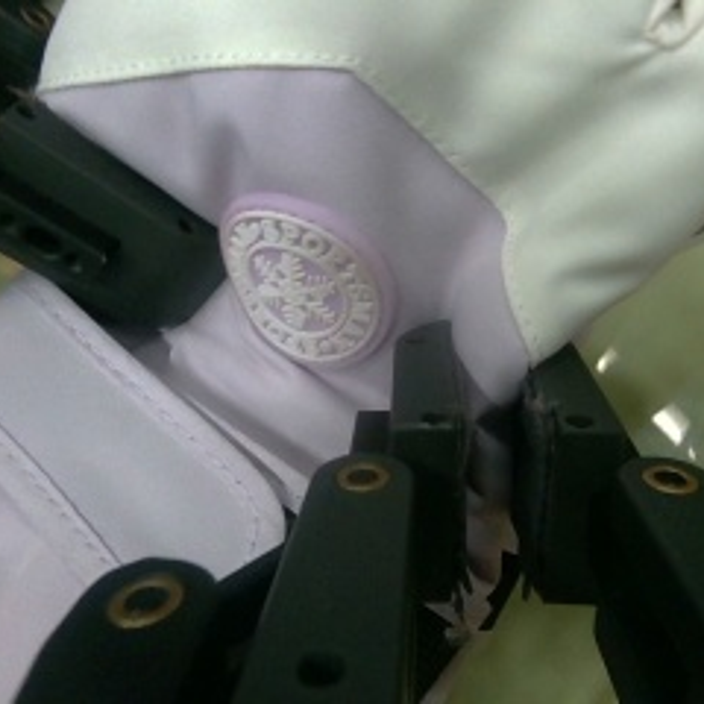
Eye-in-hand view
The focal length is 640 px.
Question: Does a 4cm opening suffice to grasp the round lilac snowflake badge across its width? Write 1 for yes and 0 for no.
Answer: 1

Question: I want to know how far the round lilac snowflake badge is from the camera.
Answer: About 9.5cm.

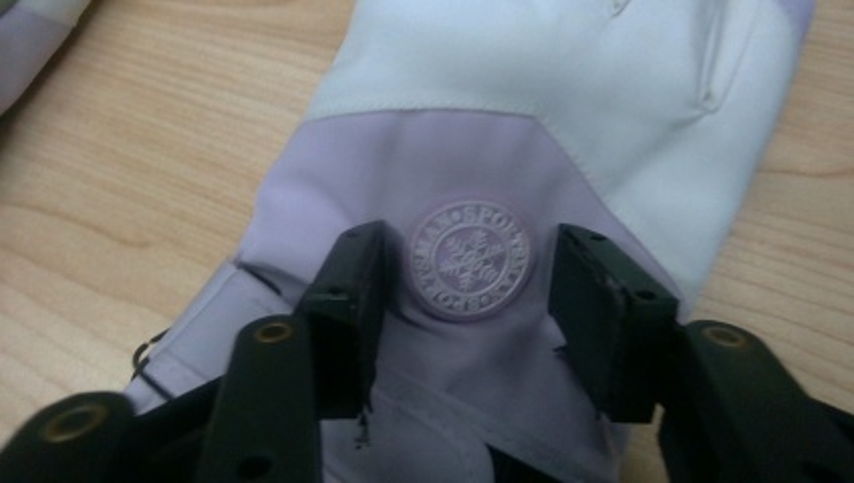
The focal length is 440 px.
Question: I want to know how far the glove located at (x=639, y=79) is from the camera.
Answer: About 9.5cm.

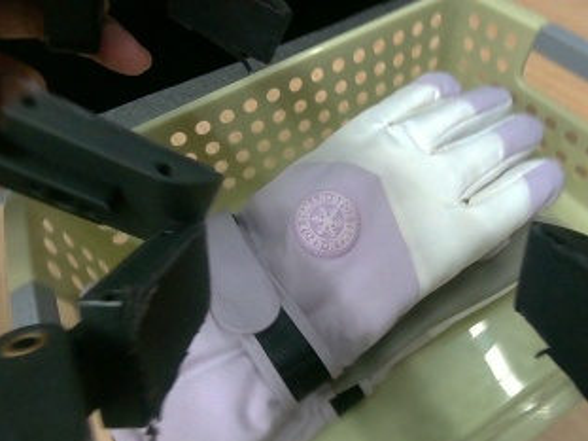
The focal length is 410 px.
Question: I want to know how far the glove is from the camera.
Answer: About 18.5cm.

